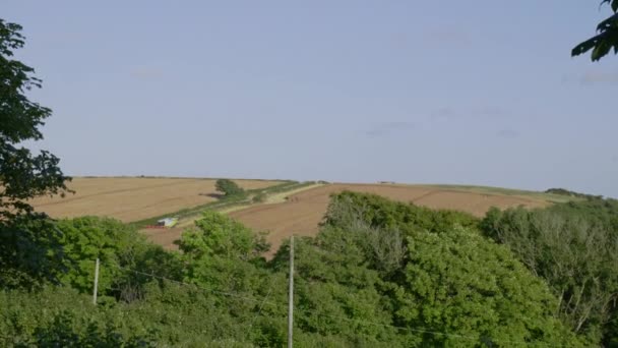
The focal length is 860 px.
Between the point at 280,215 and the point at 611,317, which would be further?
the point at 280,215

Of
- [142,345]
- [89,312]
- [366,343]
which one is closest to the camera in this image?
[142,345]

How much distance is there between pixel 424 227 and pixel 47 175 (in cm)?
5068

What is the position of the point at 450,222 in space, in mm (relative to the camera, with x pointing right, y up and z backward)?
(10871, -3702, -65938)

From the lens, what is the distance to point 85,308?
38.2 metres

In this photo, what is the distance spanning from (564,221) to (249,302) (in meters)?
28.3

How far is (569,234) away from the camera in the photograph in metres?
65.4

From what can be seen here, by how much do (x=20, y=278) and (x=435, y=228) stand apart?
5150 cm

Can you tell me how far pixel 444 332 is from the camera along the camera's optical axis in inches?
2055

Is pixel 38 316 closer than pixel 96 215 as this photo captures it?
Yes

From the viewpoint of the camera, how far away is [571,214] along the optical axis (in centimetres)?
7281

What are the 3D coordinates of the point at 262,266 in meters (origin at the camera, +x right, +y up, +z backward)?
(-3.24, -6.44, -60.19)

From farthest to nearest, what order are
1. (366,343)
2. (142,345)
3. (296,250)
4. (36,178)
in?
(296,250) → (366,343) → (36,178) → (142,345)

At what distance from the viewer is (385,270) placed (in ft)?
200

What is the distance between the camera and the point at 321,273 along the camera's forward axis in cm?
5644

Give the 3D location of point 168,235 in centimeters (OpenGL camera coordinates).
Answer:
(-1183, -517, -7225)

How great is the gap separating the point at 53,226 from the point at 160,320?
28.3m

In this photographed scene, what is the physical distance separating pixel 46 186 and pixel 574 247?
175ft

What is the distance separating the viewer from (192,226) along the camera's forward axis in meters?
72.2

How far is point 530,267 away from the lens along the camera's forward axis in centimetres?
6475

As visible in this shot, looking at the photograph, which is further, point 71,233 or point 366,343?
point 71,233

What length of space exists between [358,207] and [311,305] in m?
18.7

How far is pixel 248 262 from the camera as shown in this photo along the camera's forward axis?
60.4 meters
